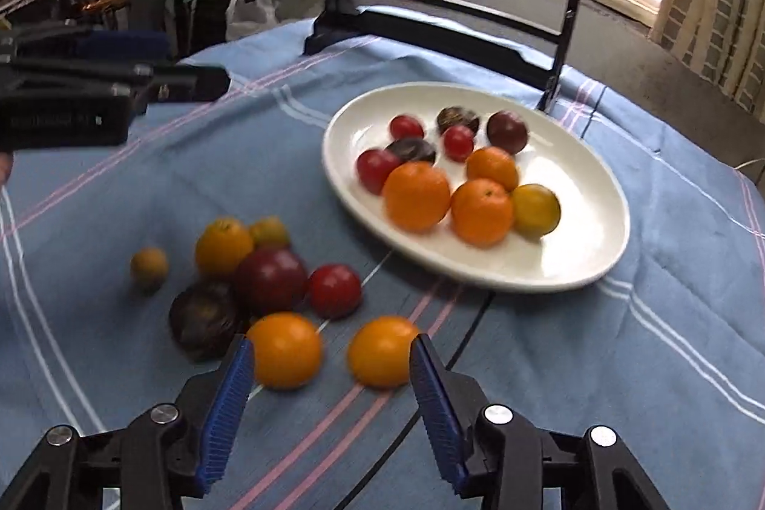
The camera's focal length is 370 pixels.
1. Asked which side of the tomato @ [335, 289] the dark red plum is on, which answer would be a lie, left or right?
left
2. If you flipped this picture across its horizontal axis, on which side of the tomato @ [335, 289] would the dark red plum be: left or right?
right
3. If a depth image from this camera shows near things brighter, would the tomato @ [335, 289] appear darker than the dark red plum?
no
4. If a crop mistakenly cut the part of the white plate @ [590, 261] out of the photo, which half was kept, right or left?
left
